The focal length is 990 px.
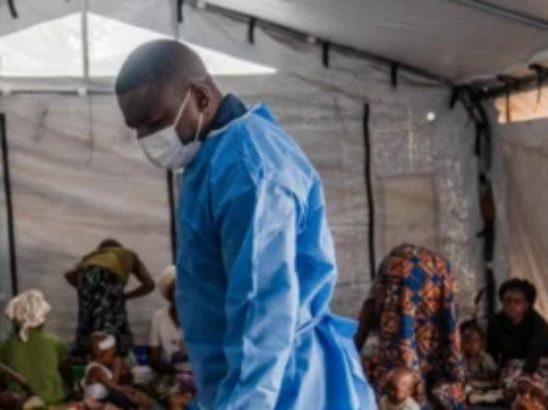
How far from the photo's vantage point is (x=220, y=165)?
2.17 m

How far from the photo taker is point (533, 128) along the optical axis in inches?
292

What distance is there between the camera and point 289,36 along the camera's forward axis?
7.78m

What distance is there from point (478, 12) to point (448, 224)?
250 cm

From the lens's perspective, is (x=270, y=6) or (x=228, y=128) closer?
(x=228, y=128)

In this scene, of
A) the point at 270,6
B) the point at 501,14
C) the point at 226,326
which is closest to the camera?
the point at 226,326

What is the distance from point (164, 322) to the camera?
639 centimetres

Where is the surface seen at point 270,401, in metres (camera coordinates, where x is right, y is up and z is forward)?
(-0.01, -0.41, 2.03)

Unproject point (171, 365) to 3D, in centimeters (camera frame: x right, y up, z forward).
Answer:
(-66, -104, 627)

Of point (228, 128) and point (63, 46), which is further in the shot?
point (63, 46)

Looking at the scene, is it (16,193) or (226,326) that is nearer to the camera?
(226,326)

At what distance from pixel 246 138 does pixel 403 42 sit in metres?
5.20

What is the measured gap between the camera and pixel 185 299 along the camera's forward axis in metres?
2.30

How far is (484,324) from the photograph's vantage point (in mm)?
7709

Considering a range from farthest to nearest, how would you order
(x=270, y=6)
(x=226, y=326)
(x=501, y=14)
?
(x=270, y=6) > (x=501, y=14) > (x=226, y=326)

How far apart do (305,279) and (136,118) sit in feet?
1.75

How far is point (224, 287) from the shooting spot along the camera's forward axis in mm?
2259

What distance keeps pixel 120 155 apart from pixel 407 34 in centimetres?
231

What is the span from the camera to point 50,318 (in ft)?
24.6

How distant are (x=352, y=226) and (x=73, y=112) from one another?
2365 mm

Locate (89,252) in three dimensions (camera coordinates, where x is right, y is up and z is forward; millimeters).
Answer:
(-1433, -365, 7533)

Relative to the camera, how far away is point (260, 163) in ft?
7.00

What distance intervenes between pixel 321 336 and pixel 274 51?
5735 mm
